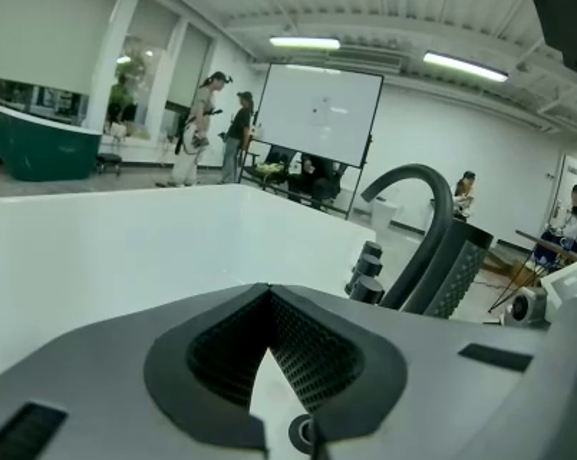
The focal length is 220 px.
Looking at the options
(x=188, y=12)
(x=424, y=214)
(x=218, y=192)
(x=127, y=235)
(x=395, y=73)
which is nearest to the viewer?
(x=127, y=235)

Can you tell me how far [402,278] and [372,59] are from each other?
379.4 cm

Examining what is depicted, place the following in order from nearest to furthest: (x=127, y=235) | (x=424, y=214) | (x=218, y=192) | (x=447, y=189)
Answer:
(x=447, y=189) → (x=127, y=235) → (x=218, y=192) → (x=424, y=214)

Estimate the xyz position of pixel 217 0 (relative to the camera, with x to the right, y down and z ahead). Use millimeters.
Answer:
(-981, -3297, 1921)

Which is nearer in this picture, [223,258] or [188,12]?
[223,258]

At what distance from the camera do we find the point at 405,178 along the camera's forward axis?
32.7 cm

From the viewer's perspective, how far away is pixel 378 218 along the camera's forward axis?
3.39 metres

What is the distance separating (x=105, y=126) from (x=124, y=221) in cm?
279.6

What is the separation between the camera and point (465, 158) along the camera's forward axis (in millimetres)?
3059

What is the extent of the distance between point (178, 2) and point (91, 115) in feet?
6.97

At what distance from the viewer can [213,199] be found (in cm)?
87.7

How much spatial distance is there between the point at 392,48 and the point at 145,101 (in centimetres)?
390.9

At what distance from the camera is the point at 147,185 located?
219.5 cm

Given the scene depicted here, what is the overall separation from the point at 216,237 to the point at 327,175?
1.87 meters

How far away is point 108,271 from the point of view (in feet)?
1.79

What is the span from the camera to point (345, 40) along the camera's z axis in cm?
257.1

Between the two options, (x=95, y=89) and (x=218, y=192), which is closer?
(x=218, y=192)

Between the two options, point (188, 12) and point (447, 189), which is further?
point (188, 12)

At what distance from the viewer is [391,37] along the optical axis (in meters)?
2.18

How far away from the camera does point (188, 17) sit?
205.7 centimetres

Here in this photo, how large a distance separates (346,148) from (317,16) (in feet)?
6.88

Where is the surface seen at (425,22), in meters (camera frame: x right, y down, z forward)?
(1.742, -2.312, 1.604)

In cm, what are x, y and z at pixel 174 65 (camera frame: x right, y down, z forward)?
(-171.3, -243.0, 235.6)
